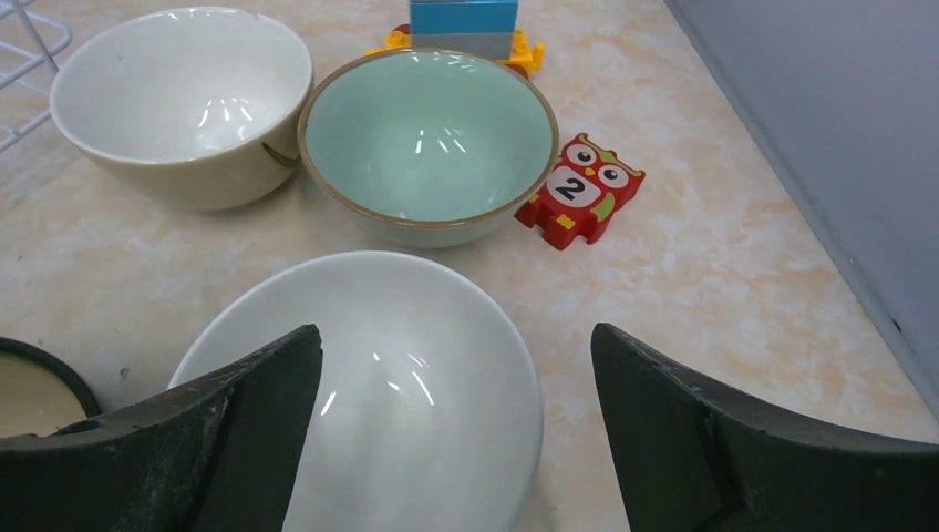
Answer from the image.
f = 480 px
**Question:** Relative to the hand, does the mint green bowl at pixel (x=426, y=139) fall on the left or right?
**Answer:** Easy: left.

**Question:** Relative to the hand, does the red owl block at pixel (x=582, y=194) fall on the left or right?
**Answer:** Easy: right.

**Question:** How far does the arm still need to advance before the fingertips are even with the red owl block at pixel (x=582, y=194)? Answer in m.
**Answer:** About 0.123 m, forward only.

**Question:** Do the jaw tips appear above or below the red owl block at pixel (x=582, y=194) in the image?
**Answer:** In the image, the jaw tips are below the red owl block at pixel (x=582, y=194).

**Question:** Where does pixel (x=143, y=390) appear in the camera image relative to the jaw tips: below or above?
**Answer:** Pixel (x=143, y=390) appears below the jaw tips in the camera image.

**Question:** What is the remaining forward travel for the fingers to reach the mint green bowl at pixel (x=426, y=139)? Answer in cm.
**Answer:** Something like 14.3 cm.

